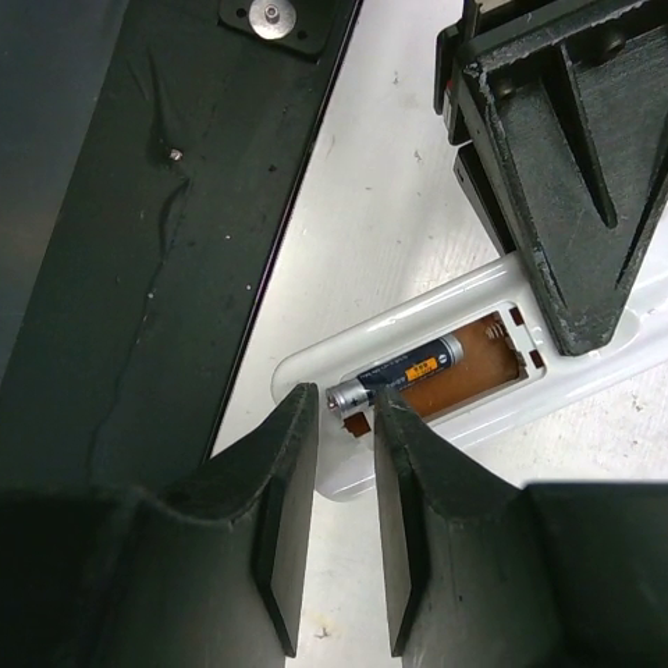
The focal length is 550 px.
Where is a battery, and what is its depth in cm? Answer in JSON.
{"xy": [436, 355], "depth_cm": 15.7}
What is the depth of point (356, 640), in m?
0.36
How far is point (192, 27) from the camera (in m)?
0.35
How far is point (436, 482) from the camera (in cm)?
8.3
